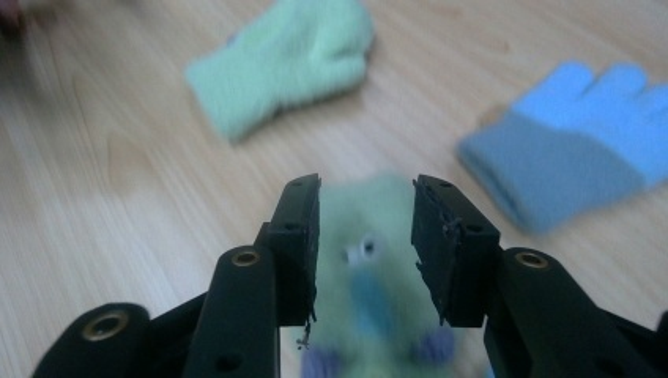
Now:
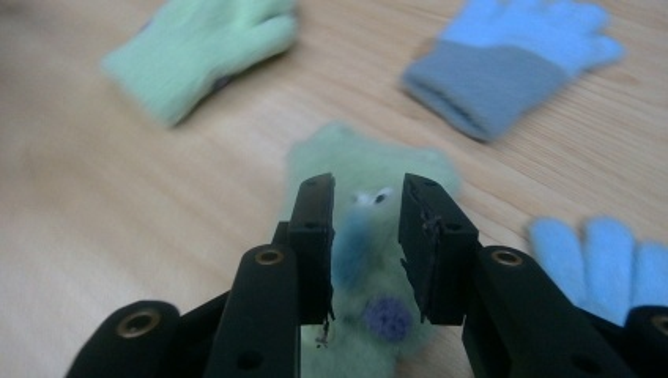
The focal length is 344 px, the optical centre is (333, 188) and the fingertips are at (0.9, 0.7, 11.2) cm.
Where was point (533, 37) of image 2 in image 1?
[618, 128]
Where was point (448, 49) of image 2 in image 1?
[516, 124]
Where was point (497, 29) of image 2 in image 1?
[577, 110]
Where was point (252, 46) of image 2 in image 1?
[318, 79]
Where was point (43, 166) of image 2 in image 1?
[118, 154]
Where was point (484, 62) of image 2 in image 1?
[552, 148]
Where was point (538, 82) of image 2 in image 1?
[605, 184]
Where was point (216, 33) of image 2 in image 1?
[289, 60]
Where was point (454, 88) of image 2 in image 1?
[507, 175]
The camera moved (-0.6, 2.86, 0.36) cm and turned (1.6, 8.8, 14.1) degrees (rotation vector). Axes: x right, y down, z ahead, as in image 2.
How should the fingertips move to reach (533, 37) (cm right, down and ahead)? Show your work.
Same point in image 1: (618, 128)
Lens distortion: small
With the camera's turn undone = (618, 128) rotated by (-1.6, -8.8, -14.1) degrees = (519, 89)
Shift in y = 89 − 37 = 52 px
Pixels from centre = 89 − 188 = -99 px
Depth = (focal length × move down − pixels from centre × move ahead) ÷ shift = (344 × 2.86 − (-99) × 0.36) ÷ 52 = (983.84 − (-35.64)) ÷ 52 = 1019.48 ÷ 52 = 19.6 cm
Right of the camera = (x − centre x) × depth ÷ focal length = (533 − 333) × 19.6 ÷ 344 = 11.4 cm
Down from the camera = (y − centre y) × depth ÷ focal length = (37 − 188) × 19.6 ÷ 344 = -8.6 cm
From the fingertips = (right, down, depth) − fingertips = (11.4, -8.6, 19.6) − (0.9, 0.7, 11.2) = (10.5, -9.3, 8.4) cm
Is that point where the fingertips would close? no
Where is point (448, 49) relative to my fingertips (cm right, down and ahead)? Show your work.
Same point in image 1: (516, 124)
Lens distortion: small
With the camera's turn undone = (516, 124) rotated by (-1.6, -8.8, -14.1) degrees = (434, 104)
Shift in y = 104 − 49 = 55 px
Pixels from centre = 104 − 188 = -84 px
Depth = (focal length × move down − pixels from centre × move ahead) ÷ shift = (344 × 2.86 − (-84) × 0.36) ÷ 55 = (983.84 − (-30.24)) ÷ 55 = 1014.08 ÷ 55 = 18.4 cm
Right of the camera = (x − centre x) × depth ÷ focal length = (448 − 333) × 18.4 ÷ 344 = 6.2 cm
Down from the camera = (y − centre y) × depth ÷ focal length = (49 − 188) × 18.4 ÷ 344 = -7.4 cm
From the fingertips = (right, down, depth) − fingertips = (6.2, -7.4, 18.4) − (0.9, 0.7, 11.2) = (5.3, -8.1, 7.2) cm
Is that point where the fingertips would close? no
